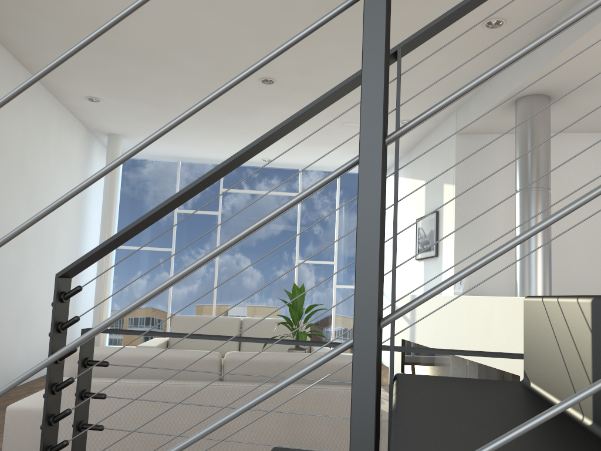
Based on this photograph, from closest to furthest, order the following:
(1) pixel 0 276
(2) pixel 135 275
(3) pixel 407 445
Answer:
1. (3) pixel 407 445
2. (1) pixel 0 276
3. (2) pixel 135 275

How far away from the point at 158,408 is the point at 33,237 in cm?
281

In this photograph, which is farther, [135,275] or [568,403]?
[135,275]

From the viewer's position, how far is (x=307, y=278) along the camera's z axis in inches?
261

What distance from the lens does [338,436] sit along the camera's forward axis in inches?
80.6

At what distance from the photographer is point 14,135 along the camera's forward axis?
3.80 m

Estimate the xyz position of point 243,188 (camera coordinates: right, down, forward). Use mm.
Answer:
(-732, -644, 6659)

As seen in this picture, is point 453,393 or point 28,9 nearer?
point 453,393

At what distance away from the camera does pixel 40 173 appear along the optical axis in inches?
168

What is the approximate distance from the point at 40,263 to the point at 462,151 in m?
3.67

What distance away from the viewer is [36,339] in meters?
4.37

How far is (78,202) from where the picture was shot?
17.1 ft

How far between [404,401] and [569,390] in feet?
0.76

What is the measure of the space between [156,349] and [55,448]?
3.22 feet

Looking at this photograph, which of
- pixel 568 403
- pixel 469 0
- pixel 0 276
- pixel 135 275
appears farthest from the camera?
pixel 135 275

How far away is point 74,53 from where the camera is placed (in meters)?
0.23

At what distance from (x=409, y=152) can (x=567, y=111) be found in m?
2.07

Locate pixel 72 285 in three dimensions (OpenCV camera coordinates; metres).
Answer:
(-2.27, 0.46, 5.18)

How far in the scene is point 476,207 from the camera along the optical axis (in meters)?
4.29

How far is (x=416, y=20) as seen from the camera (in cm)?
300

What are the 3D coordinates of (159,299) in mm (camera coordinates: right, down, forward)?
(-1742, 748, 6421)

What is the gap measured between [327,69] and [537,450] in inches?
136

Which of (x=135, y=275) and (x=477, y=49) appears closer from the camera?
(x=477, y=49)
